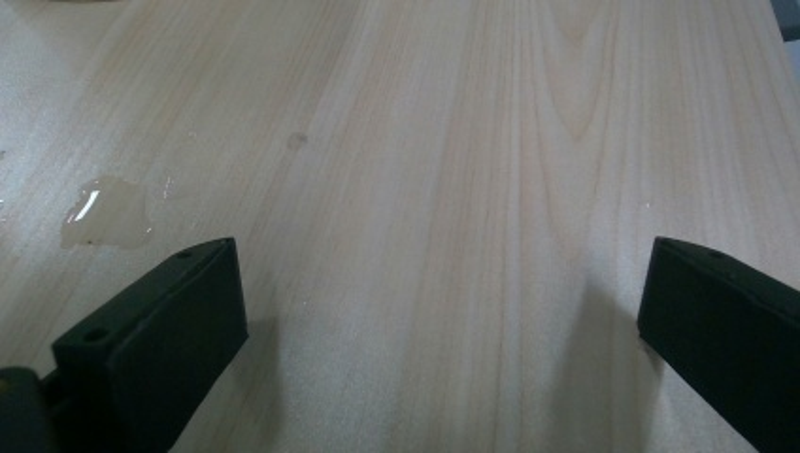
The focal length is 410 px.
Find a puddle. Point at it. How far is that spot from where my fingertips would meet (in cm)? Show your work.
Where the fingertips would meet: at (435, 253), depth: about 11.4 cm
Puddle: at (106, 221), depth: about 10.8 cm
Ahead = object depth - fingertip depth = 10.8 - 11.4 = -0.6 cm
Right of the fingertips: about -8.8 cm
Down from the fingertips: about -0.9 cm
Total distance = sqrt(ahead^2 + right^2 + down^2) = sqrt((-0.6)^2 + (-8.8)^2 + (-0.9)^2) = 8.9 cm
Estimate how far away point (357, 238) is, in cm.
10.7
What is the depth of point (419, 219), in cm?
10.9
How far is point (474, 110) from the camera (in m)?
0.126
